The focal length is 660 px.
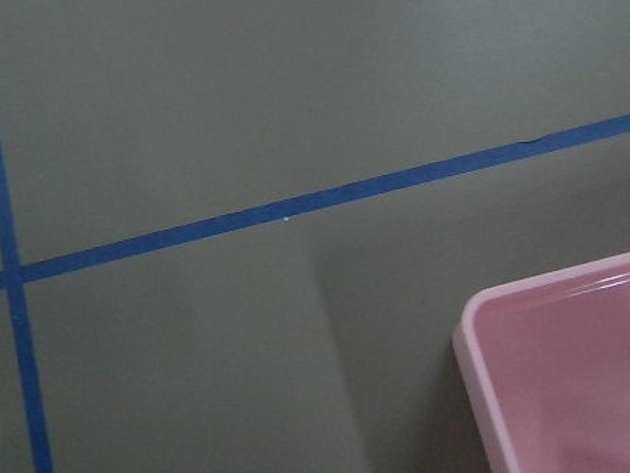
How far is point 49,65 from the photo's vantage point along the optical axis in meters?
0.399

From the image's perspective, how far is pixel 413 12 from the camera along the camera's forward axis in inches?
15.51

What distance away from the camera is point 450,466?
1.156ft

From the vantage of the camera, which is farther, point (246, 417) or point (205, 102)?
point (205, 102)

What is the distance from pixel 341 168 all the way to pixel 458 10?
120mm

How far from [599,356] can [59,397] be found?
0.956 feet

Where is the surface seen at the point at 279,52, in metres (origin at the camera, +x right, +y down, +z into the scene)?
(-0.021, -0.110, 0.393)

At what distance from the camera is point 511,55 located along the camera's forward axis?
1.269ft

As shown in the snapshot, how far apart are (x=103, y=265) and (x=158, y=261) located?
1.22 inches

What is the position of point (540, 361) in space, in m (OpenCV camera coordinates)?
(0.120, 0.066, 0.355)

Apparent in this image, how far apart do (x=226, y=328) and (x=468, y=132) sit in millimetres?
177

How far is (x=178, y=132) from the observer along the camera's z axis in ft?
1.274

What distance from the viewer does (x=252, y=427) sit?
0.361m

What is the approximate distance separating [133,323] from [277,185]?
111 millimetres

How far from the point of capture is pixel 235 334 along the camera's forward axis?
369 millimetres

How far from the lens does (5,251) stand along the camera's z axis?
1.253 ft

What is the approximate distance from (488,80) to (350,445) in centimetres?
22.0

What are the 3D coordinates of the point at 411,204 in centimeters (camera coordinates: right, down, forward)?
(5.5, -1.8, 37.6)

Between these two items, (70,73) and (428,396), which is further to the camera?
(70,73)

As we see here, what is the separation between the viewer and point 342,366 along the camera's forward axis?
0.363 metres

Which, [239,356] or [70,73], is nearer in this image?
[239,356]
